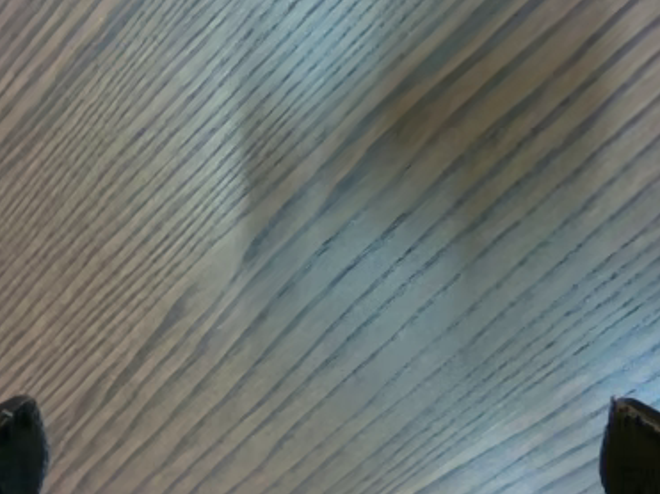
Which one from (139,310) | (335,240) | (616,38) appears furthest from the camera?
(139,310)

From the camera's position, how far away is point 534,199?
19.5 cm

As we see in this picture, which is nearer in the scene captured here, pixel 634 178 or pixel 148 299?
pixel 634 178

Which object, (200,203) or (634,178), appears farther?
(200,203)

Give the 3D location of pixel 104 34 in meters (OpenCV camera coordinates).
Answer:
(-0.079, -0.074, 0.195)

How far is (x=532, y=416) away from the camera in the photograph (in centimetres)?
22.1

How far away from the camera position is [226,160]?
204mm

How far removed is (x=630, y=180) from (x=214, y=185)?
0.142 meters

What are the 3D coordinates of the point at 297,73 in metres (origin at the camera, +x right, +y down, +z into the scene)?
(-0.011, -0.058, 0.191)

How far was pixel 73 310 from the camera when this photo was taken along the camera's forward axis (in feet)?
0.764

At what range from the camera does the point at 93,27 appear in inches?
7.69

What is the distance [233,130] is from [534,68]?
10.2 cm

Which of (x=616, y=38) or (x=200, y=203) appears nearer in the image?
(x=616, y=38)

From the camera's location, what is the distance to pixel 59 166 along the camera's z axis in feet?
0.700

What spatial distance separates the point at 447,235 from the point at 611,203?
0.178 ft

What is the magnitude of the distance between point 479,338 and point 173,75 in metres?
0.144

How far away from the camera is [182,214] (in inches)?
8.39

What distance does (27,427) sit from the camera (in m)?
0.090

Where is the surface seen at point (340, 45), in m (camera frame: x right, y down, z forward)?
(0.004, -0.066, 0.187)

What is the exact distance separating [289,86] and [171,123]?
4.5 cm

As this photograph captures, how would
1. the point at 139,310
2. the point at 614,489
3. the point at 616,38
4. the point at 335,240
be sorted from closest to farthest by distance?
1. the point at 614,489
2. the point at 616,38
3. the point at 335,240
4. the point at 139,310

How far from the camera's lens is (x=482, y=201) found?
197 mm
